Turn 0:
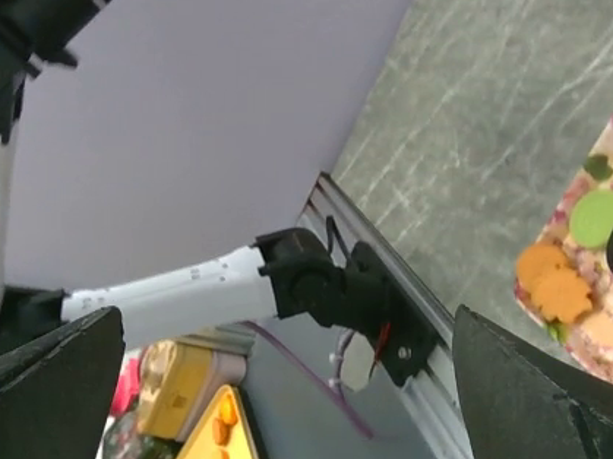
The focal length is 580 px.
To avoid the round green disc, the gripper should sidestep left.
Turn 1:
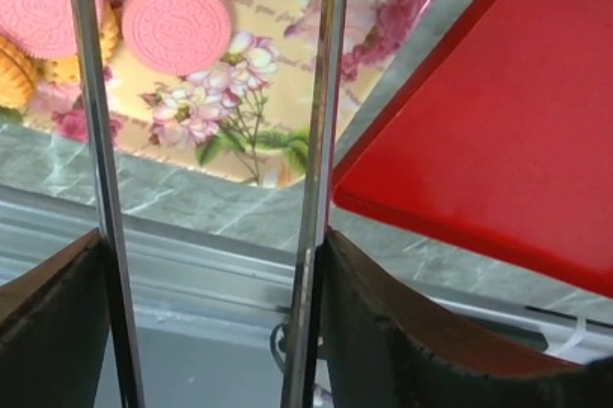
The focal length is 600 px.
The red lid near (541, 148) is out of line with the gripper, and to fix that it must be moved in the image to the left.
